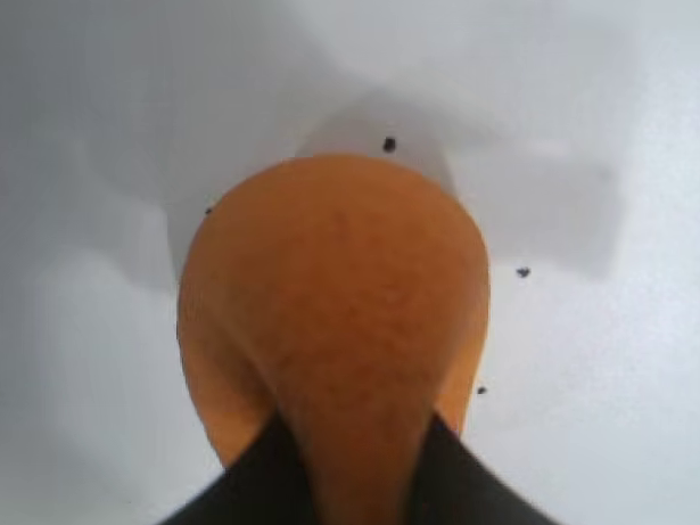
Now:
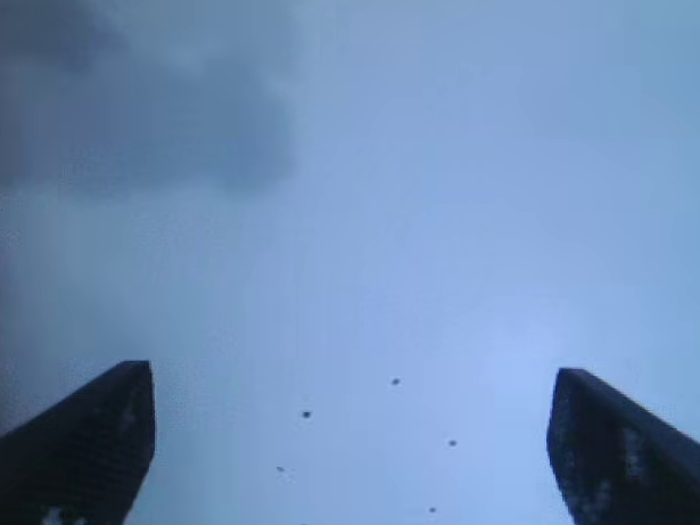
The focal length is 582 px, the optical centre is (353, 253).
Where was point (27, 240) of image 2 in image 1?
out of view
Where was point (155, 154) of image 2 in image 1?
out of view
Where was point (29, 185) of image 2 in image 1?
out of view
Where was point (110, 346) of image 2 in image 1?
out of view
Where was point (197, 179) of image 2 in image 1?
out of view
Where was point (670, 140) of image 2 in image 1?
out of view
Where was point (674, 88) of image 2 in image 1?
out of view
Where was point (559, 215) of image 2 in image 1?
out of view
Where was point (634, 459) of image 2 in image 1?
on the gripper
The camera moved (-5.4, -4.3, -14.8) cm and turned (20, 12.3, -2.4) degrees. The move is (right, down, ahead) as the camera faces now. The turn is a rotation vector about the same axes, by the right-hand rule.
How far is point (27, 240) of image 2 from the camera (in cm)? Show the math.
In image 1: out of view, so can't triangulate
Estimated depth ≈ 28.2 cm
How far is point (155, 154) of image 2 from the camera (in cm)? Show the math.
In image 1: out of view, so can't triangulate
Estimated depth ≈ 28.4 cm
